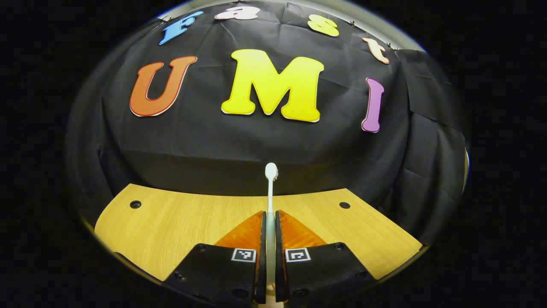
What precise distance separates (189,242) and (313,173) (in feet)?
1.599

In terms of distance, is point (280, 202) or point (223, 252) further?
point (280, 202)

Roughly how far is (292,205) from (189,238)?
35.2cm

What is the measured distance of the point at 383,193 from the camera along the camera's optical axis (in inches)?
22.51

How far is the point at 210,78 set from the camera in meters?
0.338

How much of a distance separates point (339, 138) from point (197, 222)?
58.0 centimetres

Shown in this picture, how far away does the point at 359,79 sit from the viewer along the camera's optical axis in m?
0.434

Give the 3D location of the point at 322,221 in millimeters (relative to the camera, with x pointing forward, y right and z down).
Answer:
(364, 155, 227)

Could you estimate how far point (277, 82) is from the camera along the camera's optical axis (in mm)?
380

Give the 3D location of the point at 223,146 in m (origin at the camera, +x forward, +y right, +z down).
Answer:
(0.398, -0.149, -0.039)

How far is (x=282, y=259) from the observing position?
6.3 cm

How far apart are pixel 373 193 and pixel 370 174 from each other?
141 millimetres

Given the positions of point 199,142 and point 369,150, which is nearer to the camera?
point 199,142

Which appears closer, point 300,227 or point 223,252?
point 223,252

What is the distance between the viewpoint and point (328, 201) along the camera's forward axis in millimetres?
478

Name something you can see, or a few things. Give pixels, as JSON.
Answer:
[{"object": "thin white plastic toothbrush", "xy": [271, 184]}]

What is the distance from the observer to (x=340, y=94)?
43.2 centimetres

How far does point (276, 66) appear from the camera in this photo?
1.195ft
